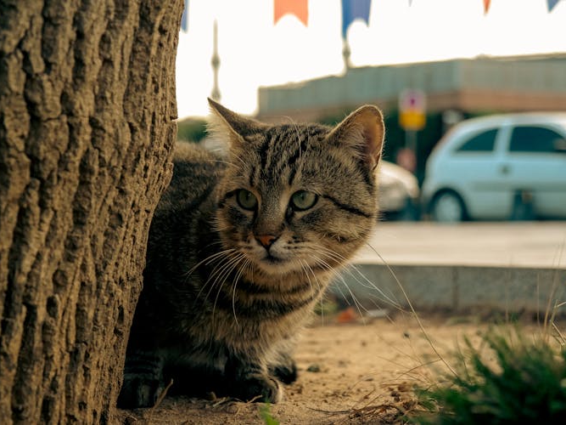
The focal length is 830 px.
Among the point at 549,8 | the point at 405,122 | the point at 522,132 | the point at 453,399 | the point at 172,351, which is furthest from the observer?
the point at 405,122

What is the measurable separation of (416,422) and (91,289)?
3.29ft

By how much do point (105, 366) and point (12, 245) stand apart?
60 cm

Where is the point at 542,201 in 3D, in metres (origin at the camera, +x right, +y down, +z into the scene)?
(4.28, -0.18, 13.67)

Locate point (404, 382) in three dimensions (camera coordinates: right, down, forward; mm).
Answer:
(466, 654, 3181)

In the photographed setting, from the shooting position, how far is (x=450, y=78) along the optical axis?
2941cm

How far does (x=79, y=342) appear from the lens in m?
2.41

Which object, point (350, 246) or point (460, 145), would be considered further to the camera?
point (460, 145)

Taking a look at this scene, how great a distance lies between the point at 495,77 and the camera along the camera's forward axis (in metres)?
30.1

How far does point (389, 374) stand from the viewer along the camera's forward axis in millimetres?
3830

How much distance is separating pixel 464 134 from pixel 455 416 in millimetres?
13036

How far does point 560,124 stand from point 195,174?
416 inches

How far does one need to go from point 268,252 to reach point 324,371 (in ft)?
3.82

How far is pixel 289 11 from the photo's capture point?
7.25m

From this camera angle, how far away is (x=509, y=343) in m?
2.30

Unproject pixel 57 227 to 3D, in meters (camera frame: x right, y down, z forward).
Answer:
(-0.62, 0.04, 2.27)

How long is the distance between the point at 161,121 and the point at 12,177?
612 mm

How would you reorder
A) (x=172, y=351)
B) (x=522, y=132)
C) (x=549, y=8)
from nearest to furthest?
(x=172, y=351) < (x=549, y=8) < (x=522, y=132)

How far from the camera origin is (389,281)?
5.90 m

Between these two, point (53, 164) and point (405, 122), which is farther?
point (405, 122)

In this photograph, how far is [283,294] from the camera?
3578 mm

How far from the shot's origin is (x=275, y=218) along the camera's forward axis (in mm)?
3389

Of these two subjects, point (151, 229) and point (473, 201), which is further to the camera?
point (473, 201)
